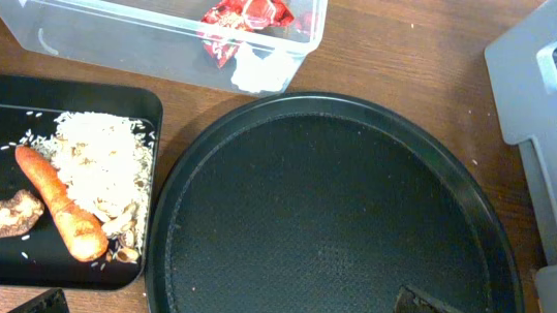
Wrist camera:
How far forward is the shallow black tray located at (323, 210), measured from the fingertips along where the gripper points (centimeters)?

Approximately 22.7 cm.

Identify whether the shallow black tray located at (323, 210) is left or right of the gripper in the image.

Right.

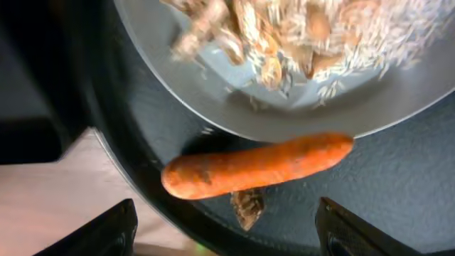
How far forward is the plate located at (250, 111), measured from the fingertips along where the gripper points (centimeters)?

Approximately 7.9 cm.

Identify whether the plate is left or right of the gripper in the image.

Right.

